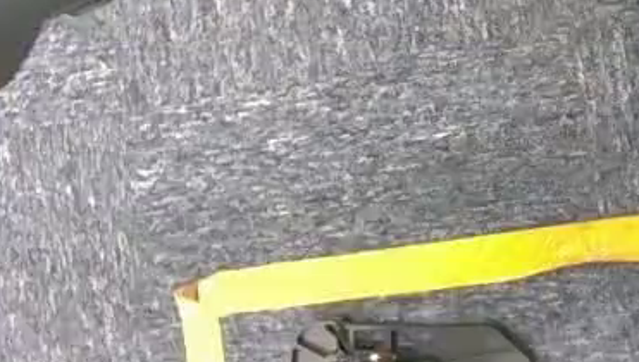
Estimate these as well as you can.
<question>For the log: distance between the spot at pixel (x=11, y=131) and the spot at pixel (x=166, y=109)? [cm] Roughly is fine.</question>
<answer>Close to 20 cm.</answer>
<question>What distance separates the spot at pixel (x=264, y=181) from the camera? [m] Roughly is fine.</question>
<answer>Depth: 0.75 m.</answer>
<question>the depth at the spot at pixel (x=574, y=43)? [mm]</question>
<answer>Roughly 603 mm.</answer>
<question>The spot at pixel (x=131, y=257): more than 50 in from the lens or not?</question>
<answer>no</answer>
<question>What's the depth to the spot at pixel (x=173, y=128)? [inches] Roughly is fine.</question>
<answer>Roughly 31 in from the viewpoint.</answer>
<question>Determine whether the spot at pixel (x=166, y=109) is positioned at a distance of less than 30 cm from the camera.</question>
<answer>no</answer>
